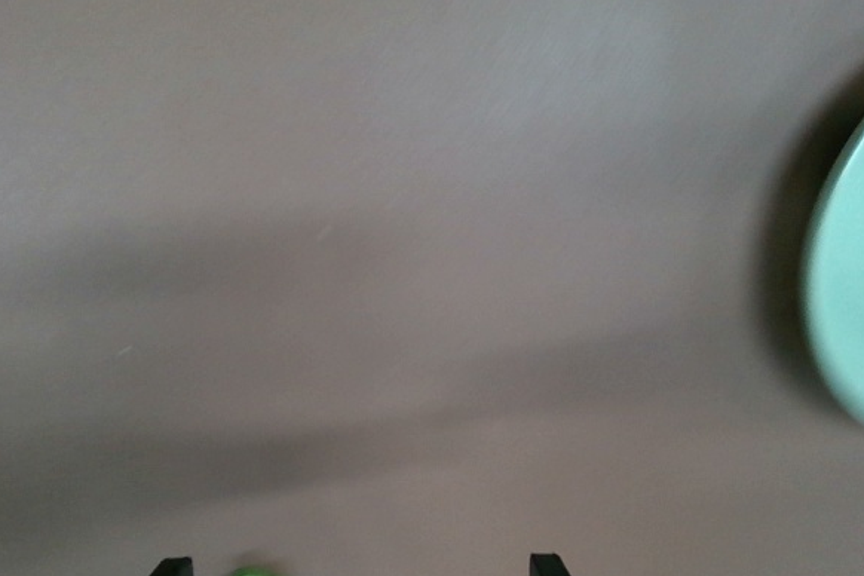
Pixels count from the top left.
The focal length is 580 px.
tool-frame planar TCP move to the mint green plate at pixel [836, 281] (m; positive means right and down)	[+0.217, -0.083]
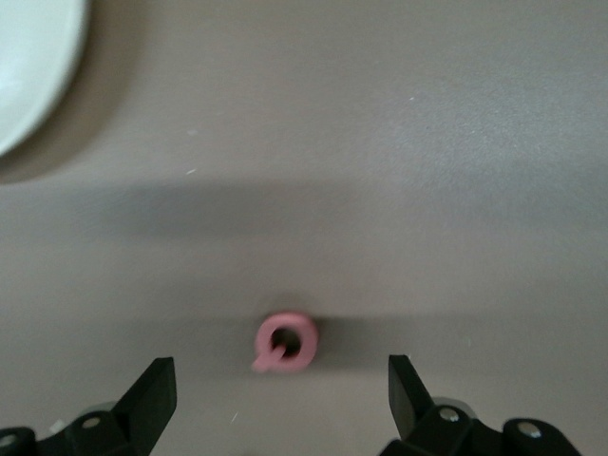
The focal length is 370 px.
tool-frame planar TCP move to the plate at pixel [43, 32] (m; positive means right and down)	[-0.117, -0.153]
